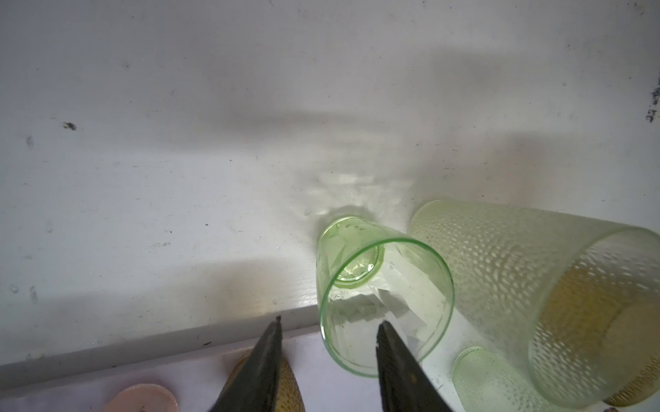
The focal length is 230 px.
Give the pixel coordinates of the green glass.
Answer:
(356, 249)

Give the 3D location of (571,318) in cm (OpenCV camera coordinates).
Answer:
(14.0, 6.4, 13.3)

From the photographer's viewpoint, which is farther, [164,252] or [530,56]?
[530,56]

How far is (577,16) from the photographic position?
0.193 m

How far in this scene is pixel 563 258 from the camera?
89 mm

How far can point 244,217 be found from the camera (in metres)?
0.169

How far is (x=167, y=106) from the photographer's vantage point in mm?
148

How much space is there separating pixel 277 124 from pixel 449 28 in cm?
14.6

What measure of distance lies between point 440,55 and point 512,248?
0.141 meters

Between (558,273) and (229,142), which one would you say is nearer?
(558,273)

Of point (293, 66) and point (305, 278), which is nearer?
point (293, 66)

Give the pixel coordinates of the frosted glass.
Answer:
[518, 285]

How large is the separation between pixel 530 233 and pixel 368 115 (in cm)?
11.8

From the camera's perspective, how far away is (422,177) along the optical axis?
0.630 feet

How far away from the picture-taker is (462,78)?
18.3 cm

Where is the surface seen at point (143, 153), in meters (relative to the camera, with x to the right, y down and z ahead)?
(-0.120, -0.029, 0.150)

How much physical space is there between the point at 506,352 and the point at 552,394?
0.086 feet

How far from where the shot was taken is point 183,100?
0.490 ft

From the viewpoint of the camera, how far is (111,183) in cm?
14.9
